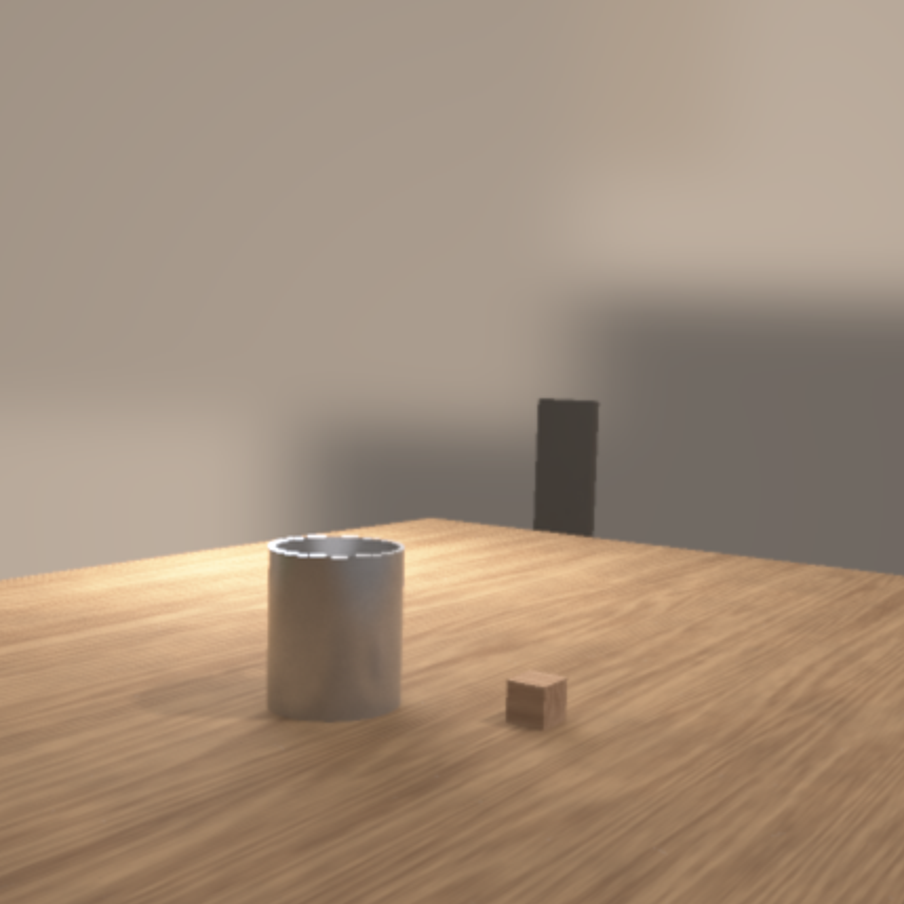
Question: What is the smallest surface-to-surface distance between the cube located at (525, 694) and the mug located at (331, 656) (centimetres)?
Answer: 7.2 cm.

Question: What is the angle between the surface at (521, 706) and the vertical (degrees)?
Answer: 0°.

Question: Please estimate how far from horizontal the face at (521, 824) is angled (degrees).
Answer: 0°.

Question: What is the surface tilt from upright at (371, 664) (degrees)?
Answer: 0°.

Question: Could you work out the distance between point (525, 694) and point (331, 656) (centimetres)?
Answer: 11.8 cm.

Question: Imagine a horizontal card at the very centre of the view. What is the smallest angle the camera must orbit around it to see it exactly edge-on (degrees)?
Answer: 4°.

